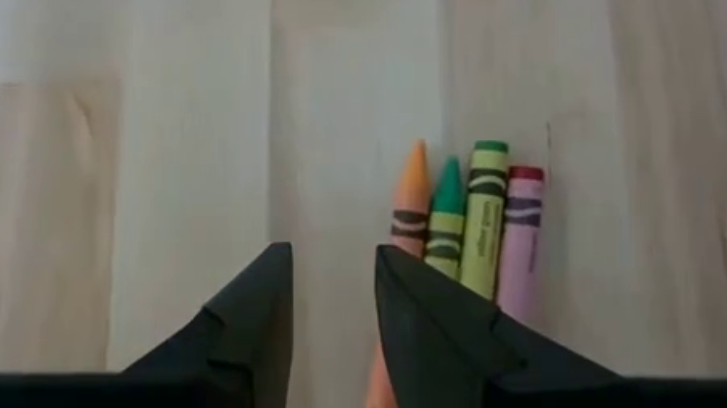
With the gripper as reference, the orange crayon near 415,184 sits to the right.
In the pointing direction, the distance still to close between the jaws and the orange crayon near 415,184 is 1.0 inches.
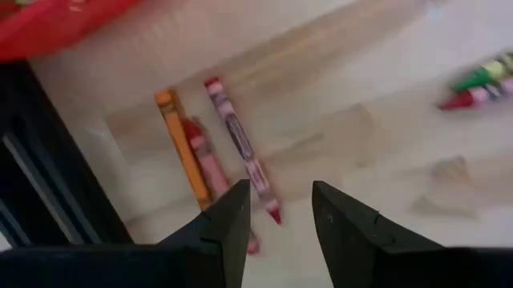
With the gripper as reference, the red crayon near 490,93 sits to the right.
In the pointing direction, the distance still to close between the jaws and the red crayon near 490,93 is 0.8 inches.
